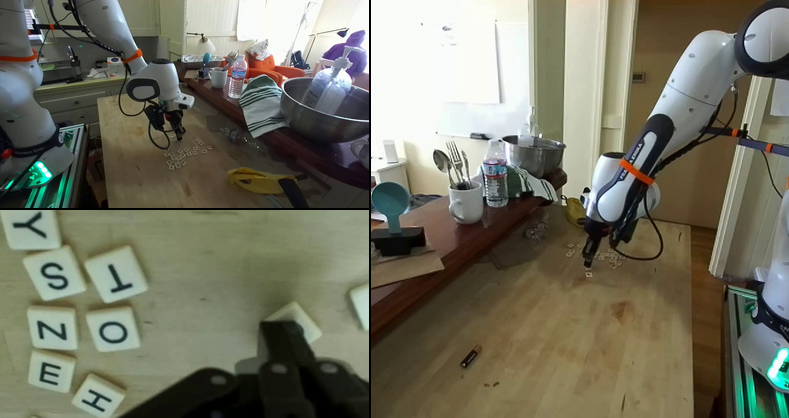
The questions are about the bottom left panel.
Input: Measure the spot at [243, 226] to the tile at pixel [293, 312], straight line. Use centimeters. Round it. Format: JSON
Output: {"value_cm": 4}
Input: Who's farther from the camera here, the spot at [124, 220] or the spot at [212, 411]? Format: JSON
Output: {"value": "spot at [124, 220]"}
Input: Can you tell me which is farther away, the spot at [10, 395] or the spot at [242, 294]? Format: JSON
Output: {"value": "spot at [10, 395]"}
